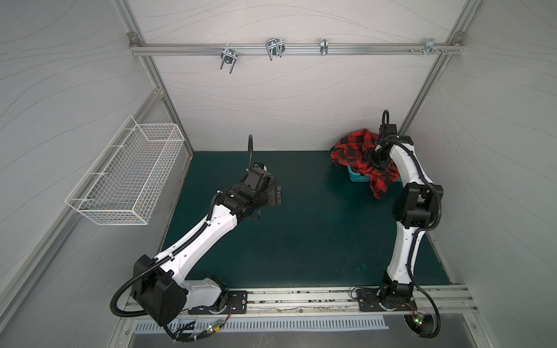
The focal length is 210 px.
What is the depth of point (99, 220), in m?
0.587
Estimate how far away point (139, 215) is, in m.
0.571
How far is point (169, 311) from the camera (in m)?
0.416
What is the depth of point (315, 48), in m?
0.812
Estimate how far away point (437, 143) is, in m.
0.918
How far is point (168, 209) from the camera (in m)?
1.046
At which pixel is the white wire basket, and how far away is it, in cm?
(116, 186), 67.4 cm
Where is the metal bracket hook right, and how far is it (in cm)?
(430, 46), 78.6 cm
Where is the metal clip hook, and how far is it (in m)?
(324, 49), 0.804 m
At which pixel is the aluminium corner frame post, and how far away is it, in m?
(134, 38), 0.785 m
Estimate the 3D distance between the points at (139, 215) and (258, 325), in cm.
51.9
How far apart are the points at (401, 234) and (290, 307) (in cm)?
45.1
